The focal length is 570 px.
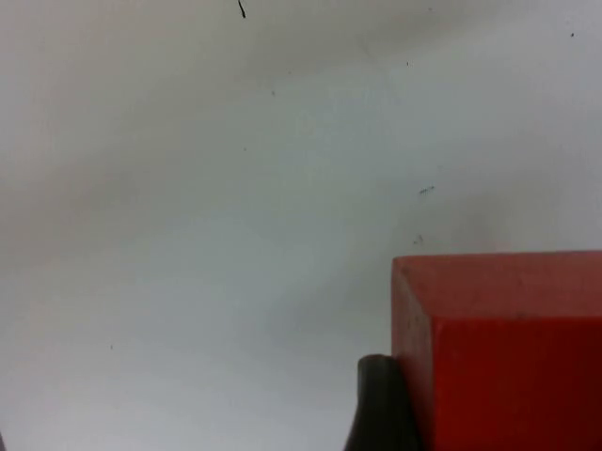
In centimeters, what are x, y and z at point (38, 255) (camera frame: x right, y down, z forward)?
(-16.6, 0.8, 36.6)

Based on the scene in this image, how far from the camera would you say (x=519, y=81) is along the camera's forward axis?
1.408 ft

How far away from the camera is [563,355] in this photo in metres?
0.077

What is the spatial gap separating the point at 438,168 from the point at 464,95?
6.1 centimetres

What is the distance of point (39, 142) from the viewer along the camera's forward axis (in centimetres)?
38.0

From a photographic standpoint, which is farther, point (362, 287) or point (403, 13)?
point (403, 13)

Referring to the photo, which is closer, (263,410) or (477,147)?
(263,410)

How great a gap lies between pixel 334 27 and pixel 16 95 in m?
0.224

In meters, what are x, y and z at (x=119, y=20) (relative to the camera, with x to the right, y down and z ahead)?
(-0.125, -0.155, 0.403)

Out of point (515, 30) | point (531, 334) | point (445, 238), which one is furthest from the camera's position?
point (515, 30)

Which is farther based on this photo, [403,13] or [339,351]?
[403,13]

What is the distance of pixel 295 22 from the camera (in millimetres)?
417

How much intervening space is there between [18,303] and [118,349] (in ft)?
0.224

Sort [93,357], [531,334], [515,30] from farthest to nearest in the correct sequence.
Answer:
[515,30]
[93,357]
[531,334]

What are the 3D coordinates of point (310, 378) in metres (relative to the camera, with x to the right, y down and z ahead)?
(0.007, 0.088, 0.370)

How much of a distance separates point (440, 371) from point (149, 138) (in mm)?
345

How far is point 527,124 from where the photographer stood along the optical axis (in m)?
0.423

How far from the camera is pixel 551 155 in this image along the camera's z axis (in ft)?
1.380

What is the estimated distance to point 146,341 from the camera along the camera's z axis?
1.191 feet

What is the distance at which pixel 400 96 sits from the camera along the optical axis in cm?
41.6

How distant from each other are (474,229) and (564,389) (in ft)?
1.110

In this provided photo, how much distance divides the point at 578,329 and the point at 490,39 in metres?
0.405

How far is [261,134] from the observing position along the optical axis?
0.398 meters
